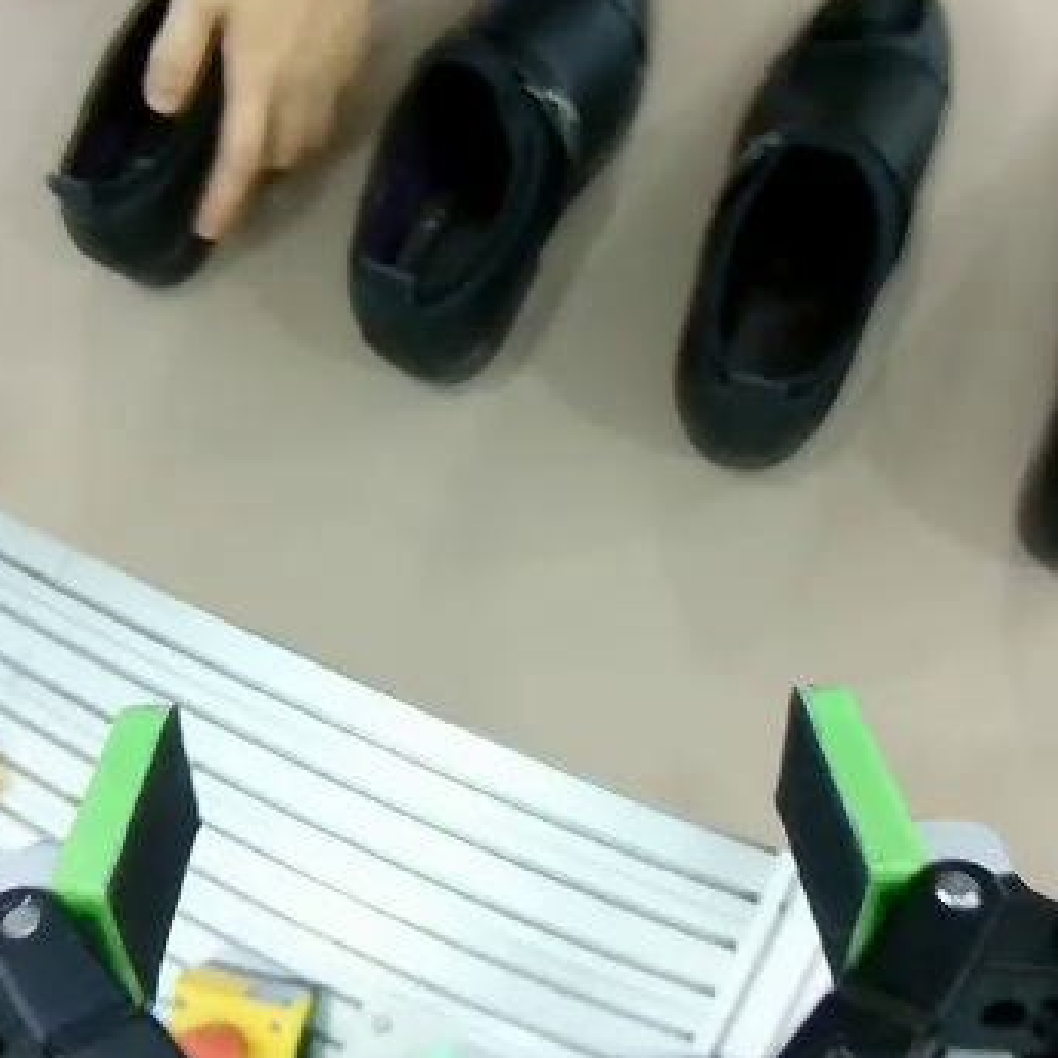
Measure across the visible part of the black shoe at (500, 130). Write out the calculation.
Real span ≈ 9.1 cm
Edge pixels: (410, 77), (588, 182)
Span in pixels = √((588 − 410)² + (182 − 77)²) = 207 px
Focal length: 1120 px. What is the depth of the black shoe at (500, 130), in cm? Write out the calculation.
Depth = focal length × real span ÷ span in pixels = 1120 × 9.1 ÷ 207 = 49.2 cm
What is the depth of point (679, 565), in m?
0.487
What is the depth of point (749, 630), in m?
0.475
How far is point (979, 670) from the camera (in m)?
0.453
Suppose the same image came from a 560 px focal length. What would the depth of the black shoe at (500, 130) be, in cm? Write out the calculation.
Depth = focal length × real span ÷ span in pixels = 560 × 9.1 ÷ 207 = 24.6 cm
